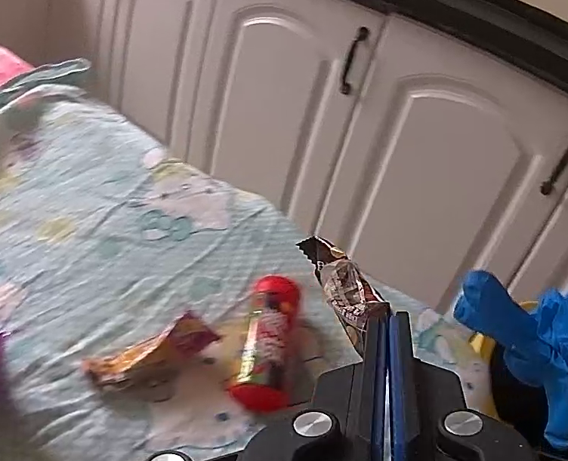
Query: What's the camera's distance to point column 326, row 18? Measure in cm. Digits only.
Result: 78.0
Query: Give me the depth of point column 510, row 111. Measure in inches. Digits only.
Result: 25.4
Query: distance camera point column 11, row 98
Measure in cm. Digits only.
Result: 43.8
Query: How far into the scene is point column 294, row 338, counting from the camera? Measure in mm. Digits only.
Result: 288
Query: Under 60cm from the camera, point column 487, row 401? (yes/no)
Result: Yes
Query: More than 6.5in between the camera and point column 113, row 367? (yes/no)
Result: Yes
